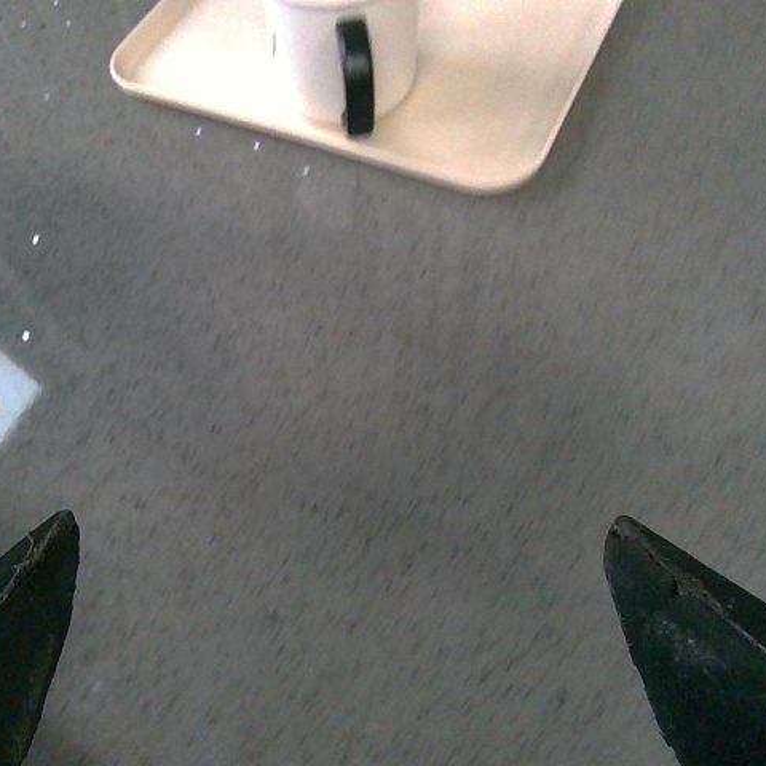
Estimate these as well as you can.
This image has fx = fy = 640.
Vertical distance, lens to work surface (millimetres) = 282
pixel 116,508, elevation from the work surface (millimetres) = 0
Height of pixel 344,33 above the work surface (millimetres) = 77
